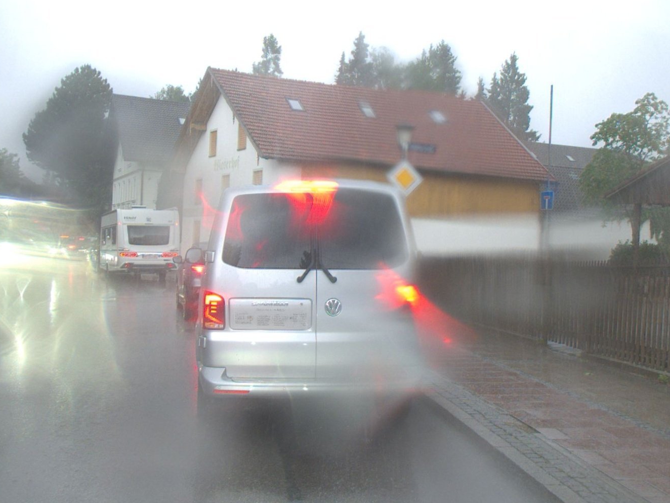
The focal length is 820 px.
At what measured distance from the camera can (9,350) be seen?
11376 mm

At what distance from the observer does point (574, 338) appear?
36.5 feet

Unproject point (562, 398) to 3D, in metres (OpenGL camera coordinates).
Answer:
(2.08, -1.29, -7.59)

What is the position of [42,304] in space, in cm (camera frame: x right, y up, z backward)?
(-1305, -224, -3607)

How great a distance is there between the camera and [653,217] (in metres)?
46.4

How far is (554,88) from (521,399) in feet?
72.4

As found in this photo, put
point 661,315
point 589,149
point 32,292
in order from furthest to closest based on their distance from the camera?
point 32,292
point 589,149
point 661,315

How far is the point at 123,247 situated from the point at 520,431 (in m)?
24.6

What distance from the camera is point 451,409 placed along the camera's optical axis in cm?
629

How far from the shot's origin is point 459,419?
6376 millimetres

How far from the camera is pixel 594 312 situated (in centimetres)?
1059

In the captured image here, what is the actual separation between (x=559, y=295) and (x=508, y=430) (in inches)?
228

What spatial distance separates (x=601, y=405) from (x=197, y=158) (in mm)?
38445

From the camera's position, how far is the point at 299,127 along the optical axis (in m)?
37.0

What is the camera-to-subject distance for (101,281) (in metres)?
28.7

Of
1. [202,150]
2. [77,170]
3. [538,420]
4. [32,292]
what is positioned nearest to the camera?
[538,420]

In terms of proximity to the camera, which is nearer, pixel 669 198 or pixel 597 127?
pixel 669 198

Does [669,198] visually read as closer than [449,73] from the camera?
No

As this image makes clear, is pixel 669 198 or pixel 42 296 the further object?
pixel 42 296

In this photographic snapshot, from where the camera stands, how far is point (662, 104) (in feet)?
101

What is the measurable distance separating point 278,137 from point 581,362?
2661cm

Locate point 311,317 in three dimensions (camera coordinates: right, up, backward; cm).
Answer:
(-18, -49, -635)

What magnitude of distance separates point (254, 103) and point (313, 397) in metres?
32.7
